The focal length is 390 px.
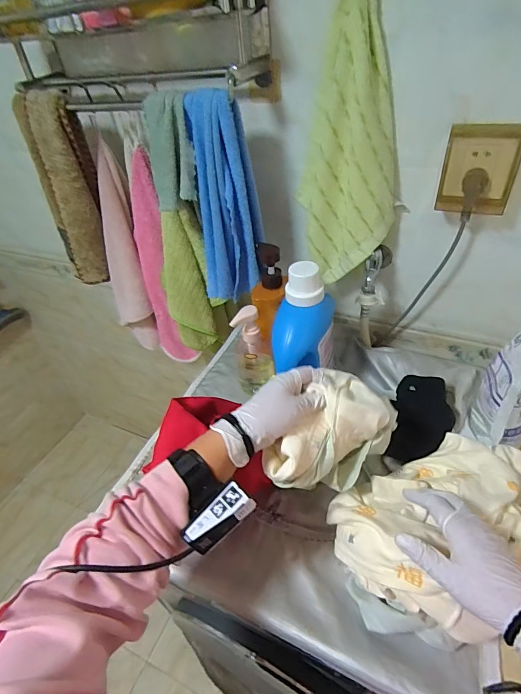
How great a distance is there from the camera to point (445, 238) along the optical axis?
65.5cm

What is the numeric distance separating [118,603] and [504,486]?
46.9 cm

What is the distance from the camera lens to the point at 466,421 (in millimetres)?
628

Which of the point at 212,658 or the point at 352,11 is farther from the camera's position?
the point at 212,658

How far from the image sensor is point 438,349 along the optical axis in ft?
2.744

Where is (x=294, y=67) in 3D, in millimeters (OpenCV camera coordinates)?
(53, -437, 604)

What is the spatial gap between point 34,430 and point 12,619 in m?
1.618

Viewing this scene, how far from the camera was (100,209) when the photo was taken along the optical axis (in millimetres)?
836

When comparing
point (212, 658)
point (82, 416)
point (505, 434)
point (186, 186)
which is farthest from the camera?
point (82, 416)

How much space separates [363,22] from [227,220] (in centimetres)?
32.3

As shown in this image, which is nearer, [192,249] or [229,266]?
[229,266]

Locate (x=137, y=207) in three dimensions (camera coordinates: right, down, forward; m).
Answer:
(-0.259, -0.293, 0.810)

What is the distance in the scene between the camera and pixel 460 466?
55.7 cm

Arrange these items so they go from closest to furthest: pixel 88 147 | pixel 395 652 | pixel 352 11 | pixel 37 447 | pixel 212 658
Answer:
pixel 395 652, pixel 352 11, pixel 88 147, pixel 212 658, pixel 37 447

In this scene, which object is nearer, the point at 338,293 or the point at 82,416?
the point at 338,293

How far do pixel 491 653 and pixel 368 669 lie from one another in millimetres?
139

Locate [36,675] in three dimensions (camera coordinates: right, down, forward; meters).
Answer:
(-0.144, 0.211, 0.248)

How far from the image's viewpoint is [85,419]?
1.890 metres

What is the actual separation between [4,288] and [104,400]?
0.607 metres

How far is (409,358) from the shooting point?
0.751m

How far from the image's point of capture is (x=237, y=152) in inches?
23.98

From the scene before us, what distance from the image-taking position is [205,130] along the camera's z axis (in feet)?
1.927

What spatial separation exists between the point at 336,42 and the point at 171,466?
1.977 feet
